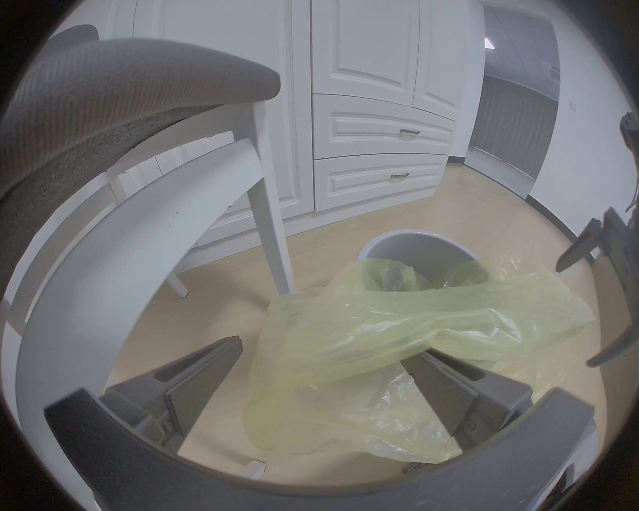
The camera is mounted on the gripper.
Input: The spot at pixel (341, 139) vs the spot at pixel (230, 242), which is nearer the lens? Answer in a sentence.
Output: The spot at pixel (341, 139) is nearer the lens.
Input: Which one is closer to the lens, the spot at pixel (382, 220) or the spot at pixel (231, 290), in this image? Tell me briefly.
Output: Closer: the spot at pixel (231, 290)
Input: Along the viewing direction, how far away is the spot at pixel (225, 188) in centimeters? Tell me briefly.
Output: 10.2 cm from the camera.
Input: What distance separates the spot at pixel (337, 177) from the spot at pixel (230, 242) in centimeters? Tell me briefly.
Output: Just about 41.4 cm.
